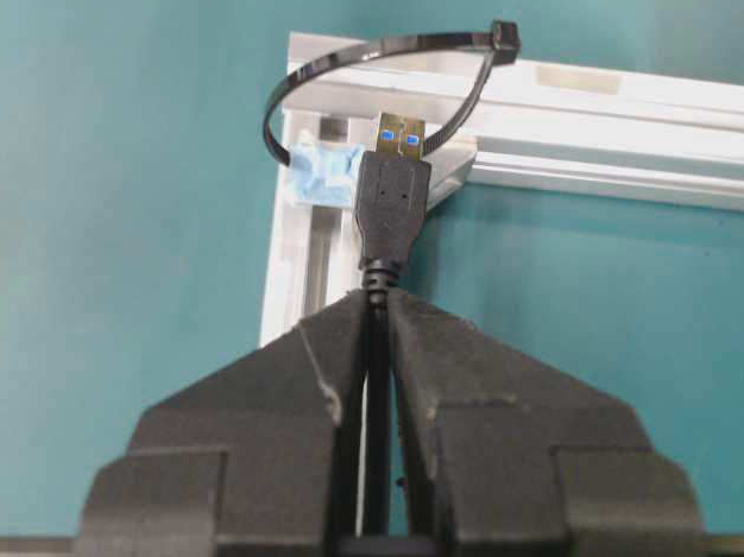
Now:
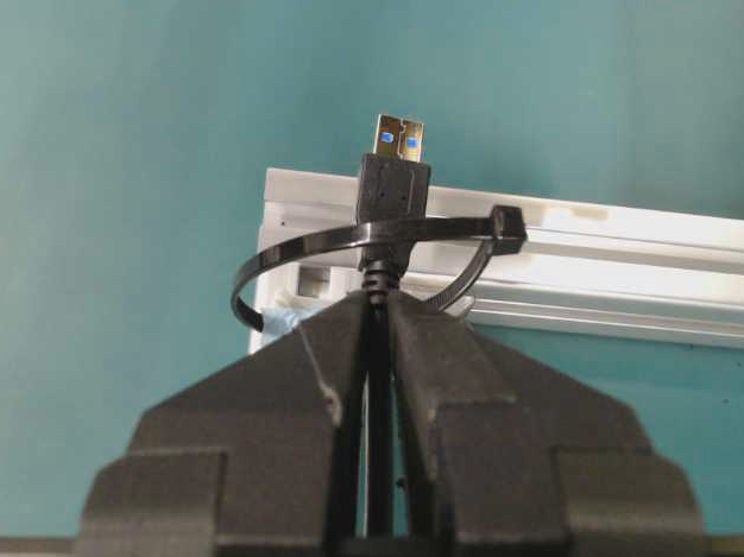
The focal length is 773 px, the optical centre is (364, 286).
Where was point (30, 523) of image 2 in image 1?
[84, 342]
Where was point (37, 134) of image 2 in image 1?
[77, 13]
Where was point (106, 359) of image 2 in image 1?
[147, 207]
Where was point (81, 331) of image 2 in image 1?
[123, 184]
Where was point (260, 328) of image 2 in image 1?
[288, 163]
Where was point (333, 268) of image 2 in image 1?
[350, 120]
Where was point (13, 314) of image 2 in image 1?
[62, 168]
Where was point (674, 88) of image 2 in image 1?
out of view
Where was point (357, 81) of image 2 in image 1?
out of view
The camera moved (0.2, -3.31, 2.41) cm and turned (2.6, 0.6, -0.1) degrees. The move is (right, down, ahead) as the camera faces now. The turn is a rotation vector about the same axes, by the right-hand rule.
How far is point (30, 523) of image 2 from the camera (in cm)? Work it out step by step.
Same point in image 1: (84, 342)
Lens distortion: small
With the camera's turn undone = (84, 342) rotated by (-2.6, -0.6, 0.1) degrees = (73, 377)
Disparity in y = 377 - 523 = -146 px
Pixels from centre = 377 - 286 = 91 px
Depth = (focal length * move down - pixels from centre * move ahead) / disparity = (773 * (-3.31) - 91 * 2.41) / (-146) = (-2558.63 - 219.31) / (-146) = -2777.94 / (-146) = 19.0 cm
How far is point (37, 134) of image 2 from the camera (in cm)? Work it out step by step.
Same point in image 1: (77, 13)
Lens distortion: small
With the camera's turn undone = (77, 13) rotated by (-2.6, -0.6, 0.1) degrees = (73, 50)
Disparity in y = 50 - 134 = -84 px
Pixels from centre = 50 - 286 = -236 px
Depth = (focal length * move down - pixels from centre * move ahead) / disparity = (773 * (-3.31) - (-236) * 2.41) / (-84) = (-2558.63 - (-568.76)) / (-84) = -1989.87 / (-84) = 23.7 cm
